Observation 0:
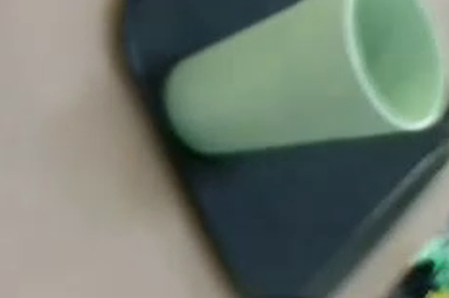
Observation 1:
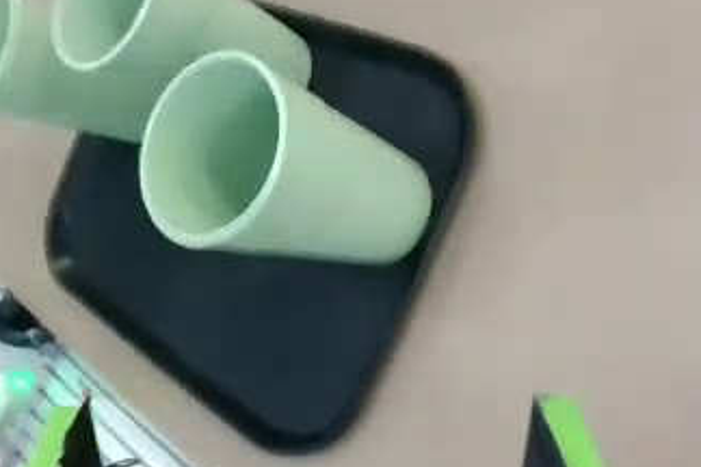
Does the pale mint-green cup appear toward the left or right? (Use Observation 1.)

left

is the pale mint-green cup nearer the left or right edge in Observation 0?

right

